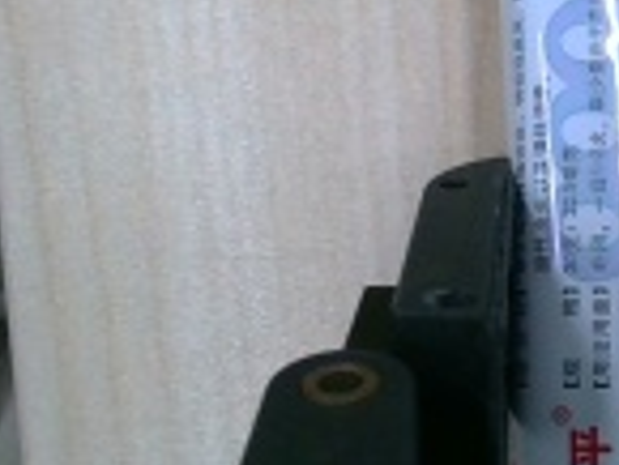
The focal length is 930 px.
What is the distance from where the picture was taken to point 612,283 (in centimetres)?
7.9

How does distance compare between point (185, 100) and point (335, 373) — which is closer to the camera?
point (335, 373)

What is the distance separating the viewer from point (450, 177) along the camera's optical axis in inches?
3.55

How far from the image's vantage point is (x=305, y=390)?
0.066 m

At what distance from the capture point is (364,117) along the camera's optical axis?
119 mm

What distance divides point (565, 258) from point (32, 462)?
7.4 cm

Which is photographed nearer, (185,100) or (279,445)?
(279,445)

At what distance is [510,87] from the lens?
9.0 cm

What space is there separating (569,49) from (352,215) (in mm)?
41

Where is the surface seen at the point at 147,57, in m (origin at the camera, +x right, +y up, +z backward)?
(-0.020, 0.023, -0.127)

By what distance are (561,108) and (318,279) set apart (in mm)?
44

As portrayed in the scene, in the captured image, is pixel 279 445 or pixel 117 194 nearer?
pixel 279 445

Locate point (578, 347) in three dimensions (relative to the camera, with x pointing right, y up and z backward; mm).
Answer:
(23, -10, -79)

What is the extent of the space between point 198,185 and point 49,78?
0.025 metres

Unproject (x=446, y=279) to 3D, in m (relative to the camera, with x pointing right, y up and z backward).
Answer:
(0.011, -0.004, -0.071)

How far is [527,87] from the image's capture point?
0.287 feet

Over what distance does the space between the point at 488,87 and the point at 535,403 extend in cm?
4.9

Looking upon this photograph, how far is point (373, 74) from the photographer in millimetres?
120

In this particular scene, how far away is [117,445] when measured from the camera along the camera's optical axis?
4.81 inches

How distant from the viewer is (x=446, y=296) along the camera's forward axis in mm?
69
